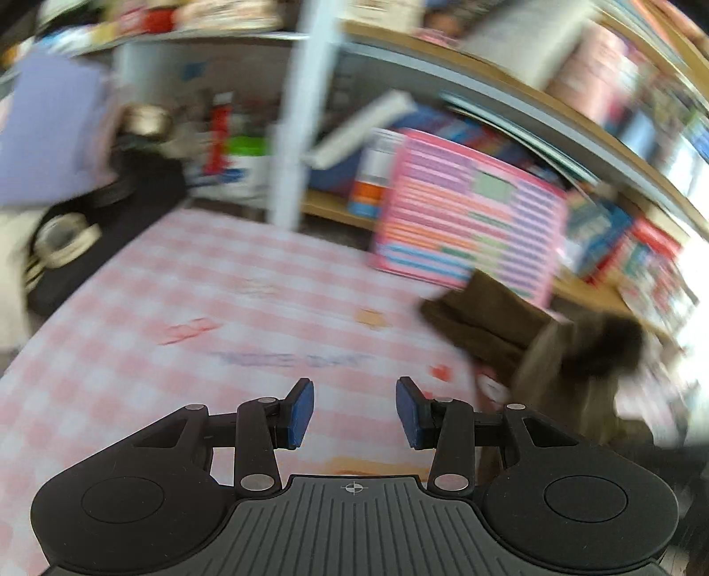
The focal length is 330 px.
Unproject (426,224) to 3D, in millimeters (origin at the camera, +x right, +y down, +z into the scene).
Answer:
(103, -118, 465)

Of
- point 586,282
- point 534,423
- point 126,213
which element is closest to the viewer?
point 534,423

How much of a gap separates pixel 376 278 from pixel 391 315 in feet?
0.243

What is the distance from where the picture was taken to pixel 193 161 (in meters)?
0.566

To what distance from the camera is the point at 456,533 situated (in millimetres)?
45

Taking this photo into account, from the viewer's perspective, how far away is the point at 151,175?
42.8cm

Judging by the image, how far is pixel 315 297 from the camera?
1.294 feet

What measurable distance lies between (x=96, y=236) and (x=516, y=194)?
607 mm

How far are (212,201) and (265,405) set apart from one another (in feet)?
1.765

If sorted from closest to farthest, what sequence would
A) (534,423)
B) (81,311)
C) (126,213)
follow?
1. (534,423)
2. (81,311)
3. (126,213)

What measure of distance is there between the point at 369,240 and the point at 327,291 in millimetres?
165

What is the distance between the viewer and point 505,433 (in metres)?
0.082

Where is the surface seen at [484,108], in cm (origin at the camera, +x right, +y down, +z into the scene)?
(19.4, -29.7, 40.8)

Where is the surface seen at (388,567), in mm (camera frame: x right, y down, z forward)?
(5, 40, 39)

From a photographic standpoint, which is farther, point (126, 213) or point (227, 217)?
point (227, 217)

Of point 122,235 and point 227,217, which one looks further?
point 227,217

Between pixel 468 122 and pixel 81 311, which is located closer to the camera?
pixel 81 311

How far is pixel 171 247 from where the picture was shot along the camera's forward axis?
39.9 cm

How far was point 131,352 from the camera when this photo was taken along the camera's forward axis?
26.2 centimetres

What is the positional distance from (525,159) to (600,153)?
191mm

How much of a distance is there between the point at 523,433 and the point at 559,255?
1.901ft

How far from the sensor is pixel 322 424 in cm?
26.7

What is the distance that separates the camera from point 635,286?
533 millimetres
